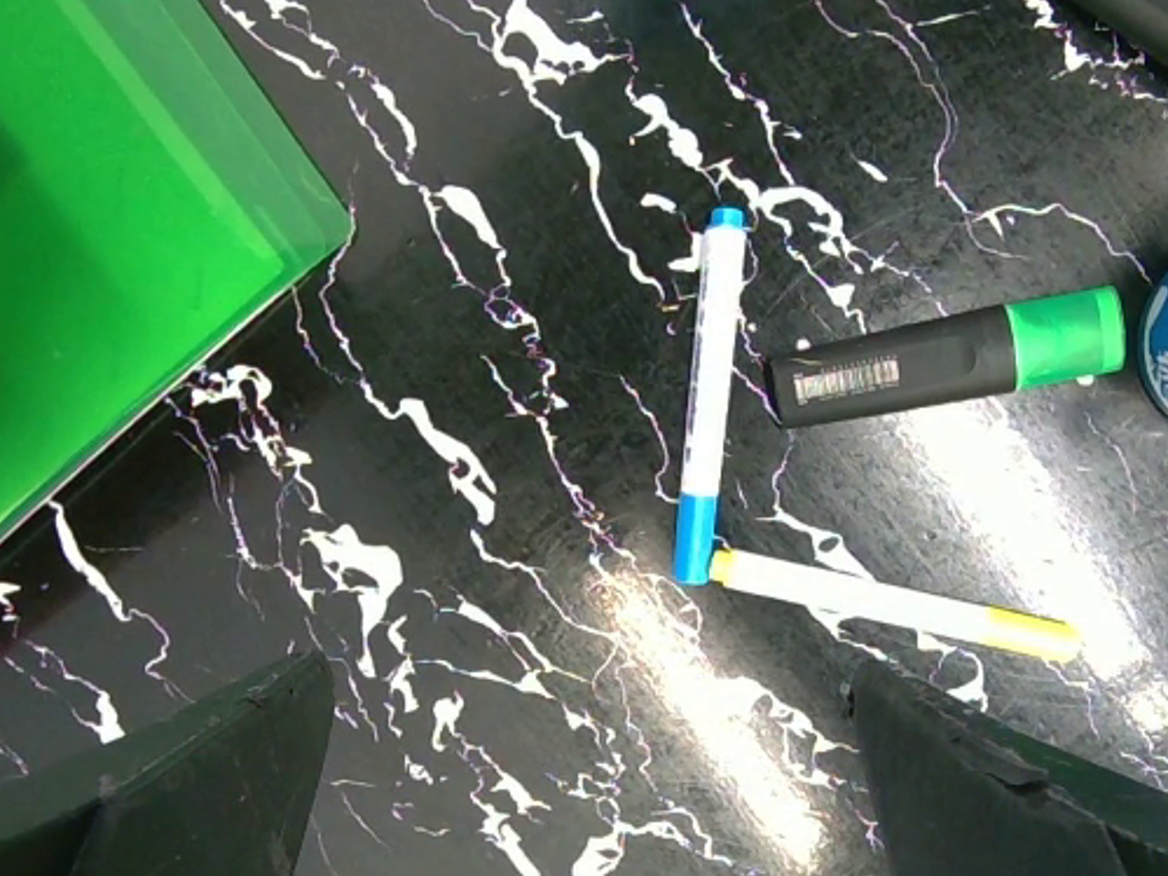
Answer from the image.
**Question:** Quick check: the green cap wider than 0.072 metres? Write 1 for yes and 0 for no.
**Answer:** 0

